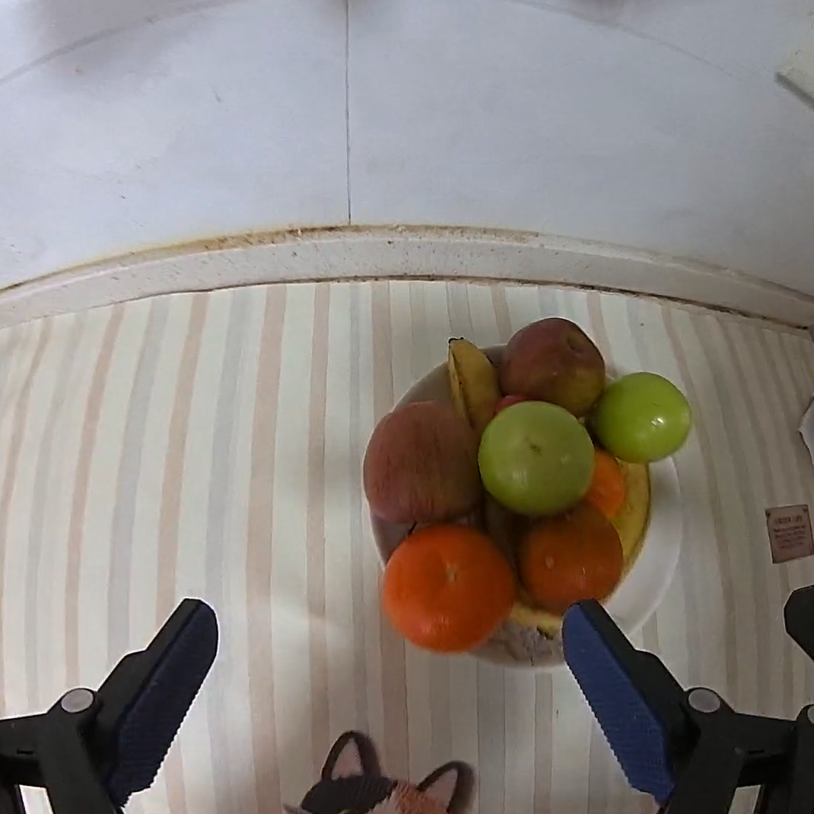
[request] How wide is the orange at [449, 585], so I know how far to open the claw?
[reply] 0.061 m
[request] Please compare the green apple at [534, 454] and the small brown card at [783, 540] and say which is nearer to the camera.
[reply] The green apple
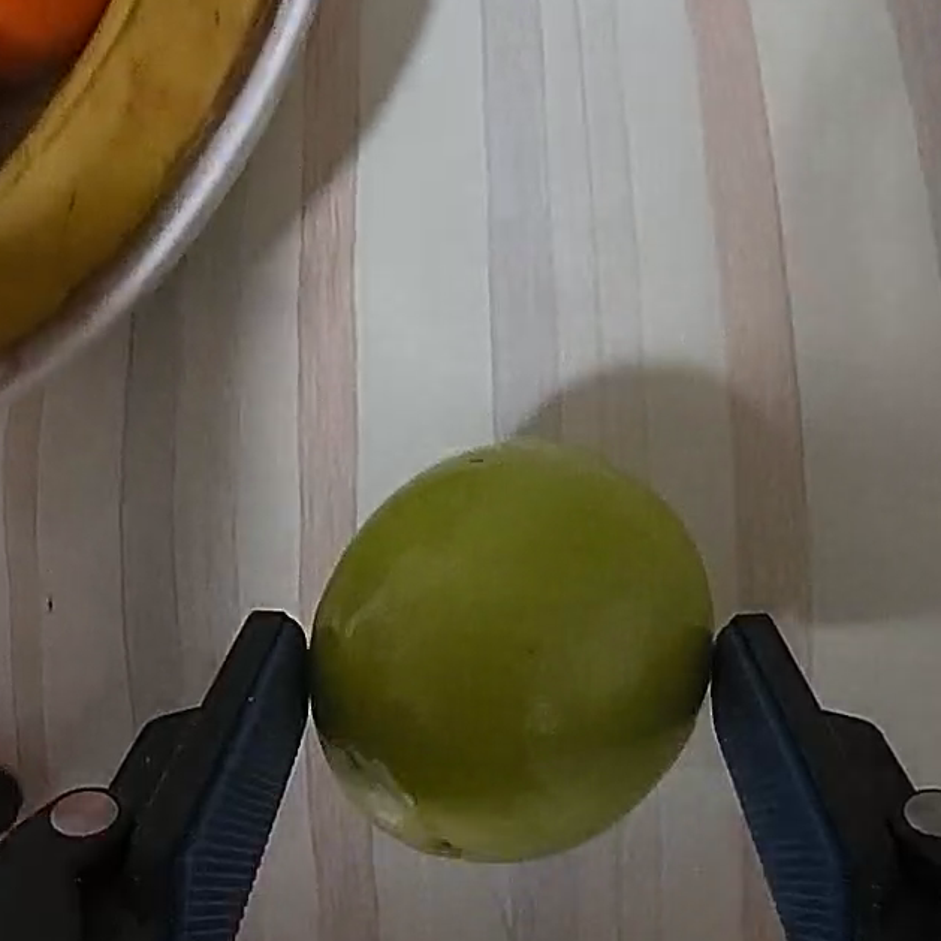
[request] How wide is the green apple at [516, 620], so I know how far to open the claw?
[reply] 0.048 m
